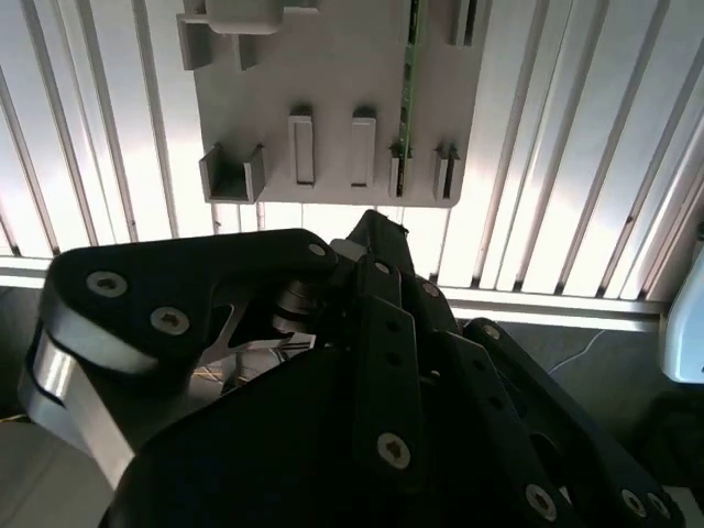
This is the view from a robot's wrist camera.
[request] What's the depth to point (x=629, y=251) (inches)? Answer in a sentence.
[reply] The estimated depth of point (x=629, y=251) from the camera is 15.2 in.
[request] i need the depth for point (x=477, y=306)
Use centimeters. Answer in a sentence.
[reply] The depth of point (x=477, y=306) is 42.1 cm.
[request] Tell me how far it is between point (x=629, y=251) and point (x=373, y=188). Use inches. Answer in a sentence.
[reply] As the crow flies, point (x=629, y=251) to point (x=373, y=188) is 9.4 in.
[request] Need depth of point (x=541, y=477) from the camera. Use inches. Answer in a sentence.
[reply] Point (x=541, y=477) sits 2.9 in from the camera.
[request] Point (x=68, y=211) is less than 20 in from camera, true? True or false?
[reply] True.
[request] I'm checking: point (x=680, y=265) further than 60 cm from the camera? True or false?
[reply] False.
